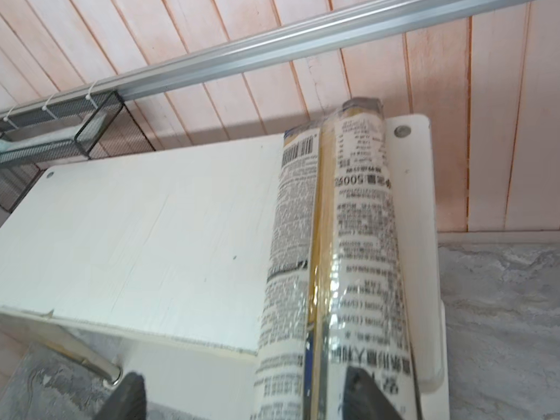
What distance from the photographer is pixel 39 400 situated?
69.4 cm

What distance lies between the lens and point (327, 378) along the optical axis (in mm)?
176

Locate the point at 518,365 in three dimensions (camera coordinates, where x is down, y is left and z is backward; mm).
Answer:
(178, -292, -497)

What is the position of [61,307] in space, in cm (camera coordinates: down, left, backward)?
(8.1, 19.7, -31.2)

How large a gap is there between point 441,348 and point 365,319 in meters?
0.050

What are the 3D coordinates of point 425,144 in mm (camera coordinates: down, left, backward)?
(-47, -109, -286)

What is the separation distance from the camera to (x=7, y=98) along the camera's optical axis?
0.620 m

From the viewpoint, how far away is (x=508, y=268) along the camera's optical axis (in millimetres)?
570

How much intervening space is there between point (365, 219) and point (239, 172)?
0.156 m

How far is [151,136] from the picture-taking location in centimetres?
63.9

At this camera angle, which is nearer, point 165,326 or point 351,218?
point 351,218

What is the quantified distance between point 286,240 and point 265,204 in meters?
0.071

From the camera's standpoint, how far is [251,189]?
32.4 cm

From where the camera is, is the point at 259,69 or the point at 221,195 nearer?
the point at 221,195

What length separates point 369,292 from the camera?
19.4 cm

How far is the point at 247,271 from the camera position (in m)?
0.271

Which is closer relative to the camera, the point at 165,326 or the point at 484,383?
the point at 165,326

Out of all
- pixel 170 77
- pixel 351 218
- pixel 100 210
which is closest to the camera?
pixel 351 218

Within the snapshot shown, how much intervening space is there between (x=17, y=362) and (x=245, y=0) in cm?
89.6

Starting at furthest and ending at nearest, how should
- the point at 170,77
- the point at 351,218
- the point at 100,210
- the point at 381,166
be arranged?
the point at 170,77 → the point at 100,210 → the point at 381,166 → the point at 351,218

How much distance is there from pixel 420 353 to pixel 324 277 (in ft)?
0.198

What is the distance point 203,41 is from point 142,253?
30.3 cm

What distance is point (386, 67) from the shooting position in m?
0.449
